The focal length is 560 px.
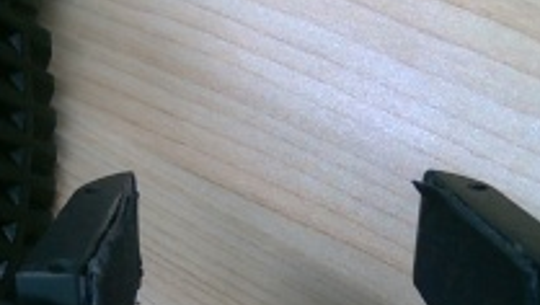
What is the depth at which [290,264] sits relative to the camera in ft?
0.47

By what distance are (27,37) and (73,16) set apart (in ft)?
0.11

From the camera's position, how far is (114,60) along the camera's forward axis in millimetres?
164

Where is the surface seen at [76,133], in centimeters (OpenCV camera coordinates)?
(-5.6, -0.6, 15.8)

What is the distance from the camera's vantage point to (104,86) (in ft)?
0.53

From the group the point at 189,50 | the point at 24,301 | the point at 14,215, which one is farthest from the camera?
the point at 189,50

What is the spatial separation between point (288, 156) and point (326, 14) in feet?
0.14

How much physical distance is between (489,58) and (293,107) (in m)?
0.05

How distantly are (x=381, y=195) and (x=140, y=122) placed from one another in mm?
69

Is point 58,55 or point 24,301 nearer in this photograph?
point 24,301

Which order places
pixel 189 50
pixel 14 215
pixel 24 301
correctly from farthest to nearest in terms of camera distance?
pixel 189 50
pixel 14 215
pixel 24 301

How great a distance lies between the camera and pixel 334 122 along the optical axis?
15.4 cm

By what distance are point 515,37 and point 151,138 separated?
103 mm

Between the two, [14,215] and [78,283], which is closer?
[78,283]

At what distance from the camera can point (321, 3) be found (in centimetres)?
16.5

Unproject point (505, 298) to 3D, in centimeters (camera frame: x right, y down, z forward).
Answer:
(3.1, 1.9, 7.6)

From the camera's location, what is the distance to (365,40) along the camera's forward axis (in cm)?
16.1

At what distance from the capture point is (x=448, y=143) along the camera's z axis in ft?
0.49

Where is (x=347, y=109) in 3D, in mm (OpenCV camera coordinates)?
(21, -11, 155)

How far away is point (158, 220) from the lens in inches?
5.87

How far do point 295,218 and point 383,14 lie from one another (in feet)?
0.21

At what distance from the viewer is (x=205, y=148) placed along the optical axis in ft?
0.51
